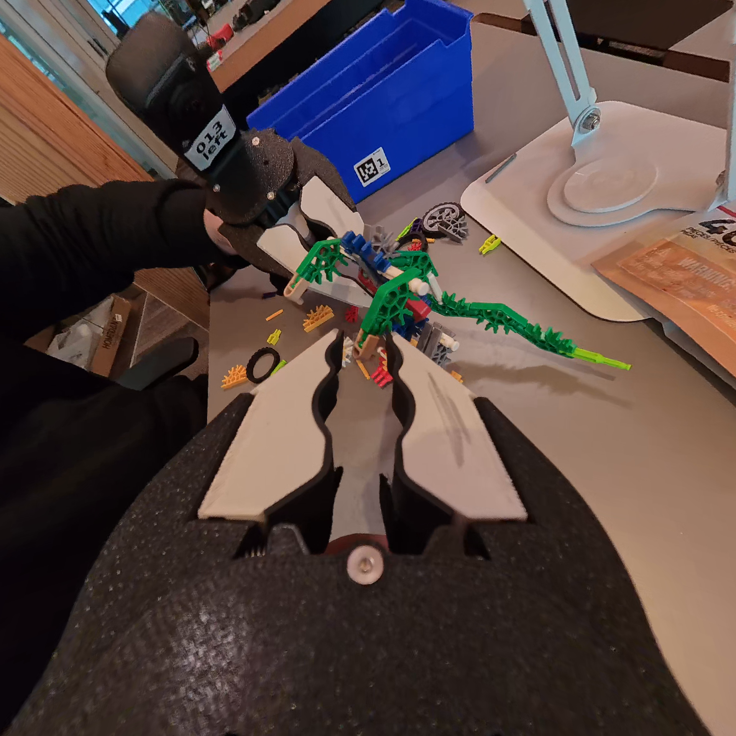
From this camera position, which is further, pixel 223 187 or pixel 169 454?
pixel 169 454

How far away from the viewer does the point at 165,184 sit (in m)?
0.34

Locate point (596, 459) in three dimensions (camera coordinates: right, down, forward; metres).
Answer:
(0.137, 0.055, 0.185)

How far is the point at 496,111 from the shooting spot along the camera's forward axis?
14.85 inches

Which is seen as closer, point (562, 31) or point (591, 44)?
point (562, 31)

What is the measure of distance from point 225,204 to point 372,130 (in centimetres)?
22.7

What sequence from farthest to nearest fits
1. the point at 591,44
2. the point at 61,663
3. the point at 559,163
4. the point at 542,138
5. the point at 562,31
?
the point at 591,44 > the point at 542,138 > the point at 559,163 > the point at 562,31 > the point at 61,663

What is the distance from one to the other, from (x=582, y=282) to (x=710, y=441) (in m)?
0.12

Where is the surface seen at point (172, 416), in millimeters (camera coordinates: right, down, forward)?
(-248, 62, 392)

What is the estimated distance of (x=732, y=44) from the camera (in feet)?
0.90

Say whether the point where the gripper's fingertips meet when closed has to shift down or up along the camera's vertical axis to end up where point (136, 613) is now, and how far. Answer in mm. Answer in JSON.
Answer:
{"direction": "down", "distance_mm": 54}

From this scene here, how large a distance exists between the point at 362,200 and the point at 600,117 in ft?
0.85

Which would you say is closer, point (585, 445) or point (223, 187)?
point (585, 445)

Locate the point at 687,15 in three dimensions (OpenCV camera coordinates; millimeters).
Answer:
(322, -354, 311)

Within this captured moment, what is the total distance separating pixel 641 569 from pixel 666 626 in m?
0.02

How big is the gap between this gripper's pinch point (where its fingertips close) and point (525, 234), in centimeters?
21.3

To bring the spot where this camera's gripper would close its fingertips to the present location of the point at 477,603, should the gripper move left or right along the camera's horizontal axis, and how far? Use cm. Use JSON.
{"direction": "right", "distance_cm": 1.6}

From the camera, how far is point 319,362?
0.11m

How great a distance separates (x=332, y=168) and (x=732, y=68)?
204 mm

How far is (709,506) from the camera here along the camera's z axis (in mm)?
156

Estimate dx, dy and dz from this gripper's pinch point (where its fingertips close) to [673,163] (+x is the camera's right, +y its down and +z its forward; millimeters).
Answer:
(239, -145, 89)

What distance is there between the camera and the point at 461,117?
0.36m

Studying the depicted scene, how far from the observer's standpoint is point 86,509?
0.912 ft

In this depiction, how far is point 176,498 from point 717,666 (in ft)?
0.75

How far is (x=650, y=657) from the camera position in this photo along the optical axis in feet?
0.15

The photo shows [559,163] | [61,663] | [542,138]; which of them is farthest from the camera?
[542,138]

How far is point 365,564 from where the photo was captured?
5.3cm
